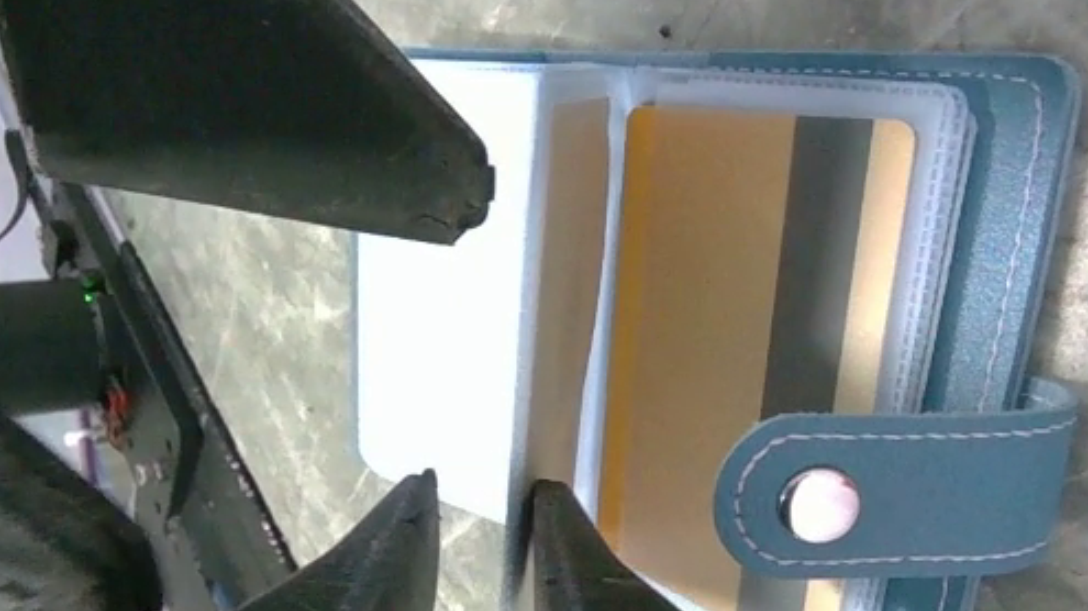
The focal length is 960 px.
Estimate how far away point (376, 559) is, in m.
0.11
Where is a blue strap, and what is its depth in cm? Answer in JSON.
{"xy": [957, 475], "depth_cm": 12.2}
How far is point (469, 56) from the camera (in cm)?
21.6
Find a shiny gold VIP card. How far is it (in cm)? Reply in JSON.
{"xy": [763, 190], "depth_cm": 14.7}
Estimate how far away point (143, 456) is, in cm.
43.1
